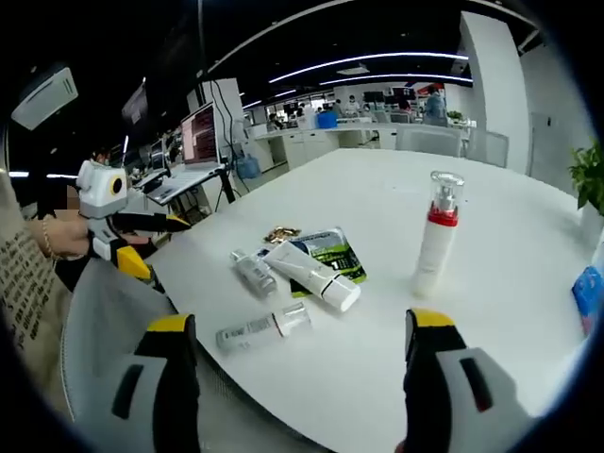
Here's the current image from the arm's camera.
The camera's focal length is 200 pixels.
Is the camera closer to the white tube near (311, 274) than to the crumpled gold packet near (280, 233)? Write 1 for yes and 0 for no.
1

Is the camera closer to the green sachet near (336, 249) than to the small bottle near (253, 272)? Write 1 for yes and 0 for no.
0

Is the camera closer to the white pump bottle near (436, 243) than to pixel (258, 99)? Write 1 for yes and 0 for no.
1

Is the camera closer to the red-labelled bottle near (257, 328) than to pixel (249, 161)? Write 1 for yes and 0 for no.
1

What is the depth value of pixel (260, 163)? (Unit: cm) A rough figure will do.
Pixel (260, 163) sits about 368 cm away.

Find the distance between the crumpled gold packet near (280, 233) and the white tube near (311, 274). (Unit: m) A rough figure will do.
Best guess: 0.18 m.

